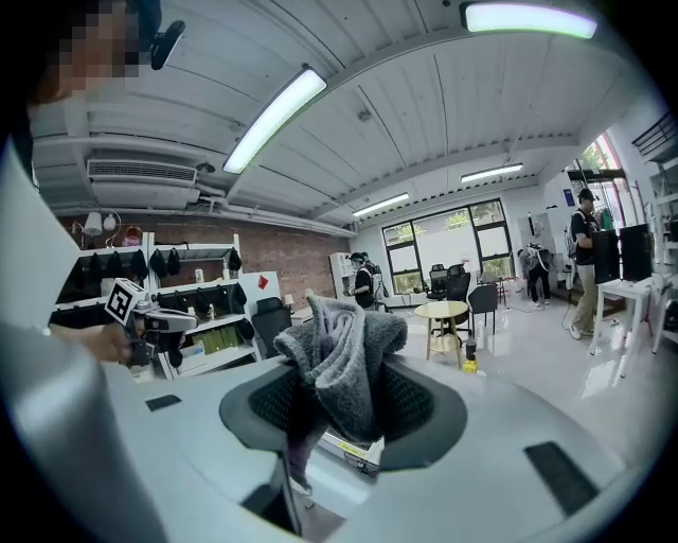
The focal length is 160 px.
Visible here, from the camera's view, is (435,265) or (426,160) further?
(435,265)

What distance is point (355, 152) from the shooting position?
6.497ft

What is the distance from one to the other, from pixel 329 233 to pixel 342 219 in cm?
59.7

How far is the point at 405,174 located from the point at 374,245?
272.9cm

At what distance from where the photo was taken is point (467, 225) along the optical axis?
370.0 cm

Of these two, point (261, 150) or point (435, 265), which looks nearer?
point (261, 150)

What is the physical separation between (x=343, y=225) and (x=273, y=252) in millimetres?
2849

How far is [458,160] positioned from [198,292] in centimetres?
406.8

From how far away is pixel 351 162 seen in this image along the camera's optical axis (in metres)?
2.208

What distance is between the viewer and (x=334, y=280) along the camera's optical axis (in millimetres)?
4487

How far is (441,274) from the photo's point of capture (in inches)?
148.81

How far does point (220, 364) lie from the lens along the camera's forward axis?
1.430 m

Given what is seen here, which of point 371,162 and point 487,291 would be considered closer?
point 487,291

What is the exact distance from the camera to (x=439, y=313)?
1.555m

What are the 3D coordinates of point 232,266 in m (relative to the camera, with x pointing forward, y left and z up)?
(1.732, 1.331, 0.098)

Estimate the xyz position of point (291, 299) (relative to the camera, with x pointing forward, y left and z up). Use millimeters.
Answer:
(3107, 1001, -496)

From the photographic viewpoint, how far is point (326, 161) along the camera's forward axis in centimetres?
210.0
